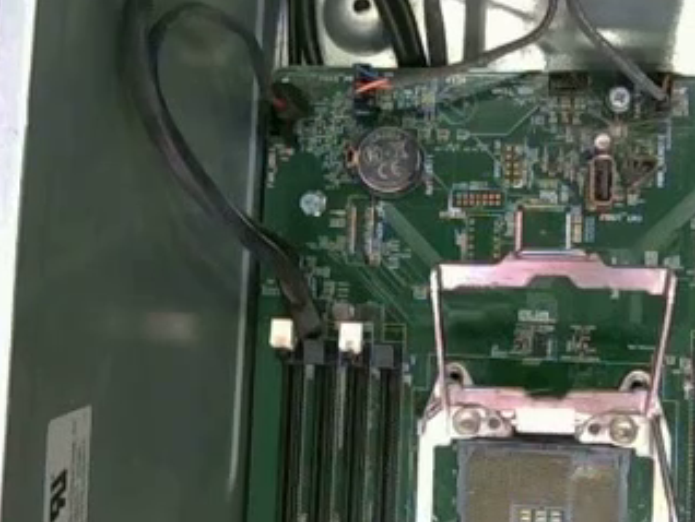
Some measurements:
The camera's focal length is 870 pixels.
Operator: Determine the distance from the cpu cover at (554, 271) to the spot at pixel (143, 488). Measure in inches.
Robot: 4.3 inches.
Operator: For this image, is the camera closer to the cpu cover at (554, 271) or not, when compared with the spot at pixel (680, 357)?
Robot: Yes.
Operator: Which of the spot at pixel (477, 221) and the spot at pixel (105, 1) is at the greater distance from the camera?
Robot: The spot at pixel (477, 221).
Operator: depth from camera for the spot at pixel (68, 278)
Measure in inches.
Robot: 6.7 inches.
Operator: The spot at pixel (36, 119) is how far from the camera (inches)?
Robot: 5.4 inches.
Operator: At what distance from the camera does the spot at pixel (143, 488) appear (inches)?
Robot: 8.3 inches.
